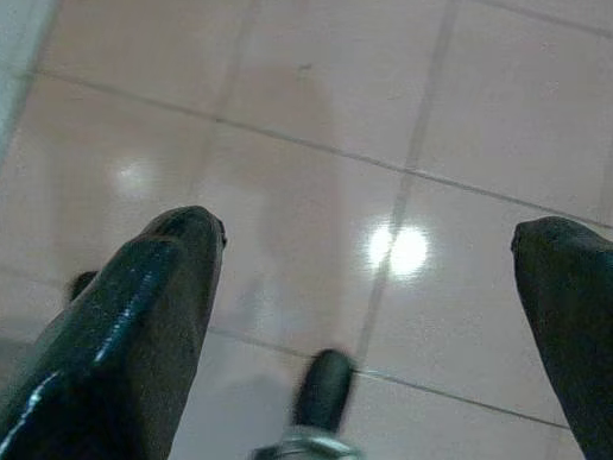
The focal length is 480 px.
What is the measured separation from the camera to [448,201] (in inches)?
25.73

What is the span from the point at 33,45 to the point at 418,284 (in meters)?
0.631

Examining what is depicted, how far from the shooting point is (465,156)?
0.657m

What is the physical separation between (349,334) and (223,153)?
298mm

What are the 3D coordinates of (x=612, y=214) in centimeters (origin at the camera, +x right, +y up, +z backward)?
(42.4, 2.1, -64.3)

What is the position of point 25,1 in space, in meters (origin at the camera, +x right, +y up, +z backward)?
(-0.390, 0.318, -0.676)

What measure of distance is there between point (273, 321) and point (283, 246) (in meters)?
0.099

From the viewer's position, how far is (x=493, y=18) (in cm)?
66.8

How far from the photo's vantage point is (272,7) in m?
0.679

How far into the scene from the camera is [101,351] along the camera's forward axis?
0.059 metres

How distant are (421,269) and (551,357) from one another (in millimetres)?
573

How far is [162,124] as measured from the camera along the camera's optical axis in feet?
2.218

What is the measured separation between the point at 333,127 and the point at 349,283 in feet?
0.706

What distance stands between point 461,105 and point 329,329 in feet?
1.182

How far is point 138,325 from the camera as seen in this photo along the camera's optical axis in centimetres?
6.4

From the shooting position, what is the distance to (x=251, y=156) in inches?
26.23

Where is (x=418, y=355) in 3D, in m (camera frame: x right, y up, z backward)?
(0.148, -0.165, -0.635)

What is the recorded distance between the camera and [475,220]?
0.650 metres

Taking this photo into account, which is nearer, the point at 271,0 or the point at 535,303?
the point at 535,303

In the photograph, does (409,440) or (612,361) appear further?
(409,440)

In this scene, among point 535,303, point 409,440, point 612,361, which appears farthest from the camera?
point 409,440

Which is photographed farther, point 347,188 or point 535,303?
point 347,188

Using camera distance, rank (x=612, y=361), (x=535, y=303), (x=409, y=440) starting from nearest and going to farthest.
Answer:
(x=612, y=361) → (x=535, y=303) → (x=409, y=440)
